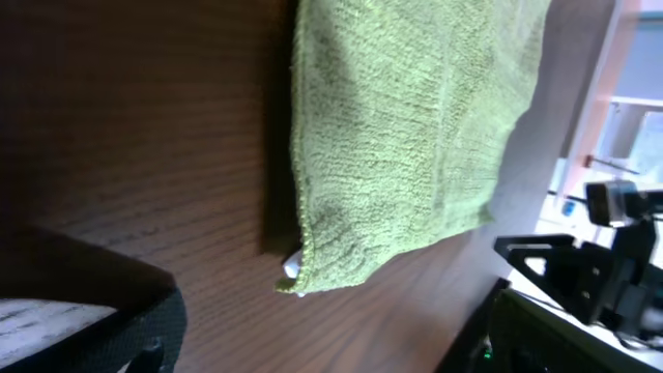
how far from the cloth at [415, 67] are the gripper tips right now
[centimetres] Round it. 12 cm
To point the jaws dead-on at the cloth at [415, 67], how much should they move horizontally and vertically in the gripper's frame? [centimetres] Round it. right 4 cm and up 5 cm
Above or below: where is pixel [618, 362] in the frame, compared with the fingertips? below
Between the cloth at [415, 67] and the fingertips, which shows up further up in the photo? the cloth at [415, 67]
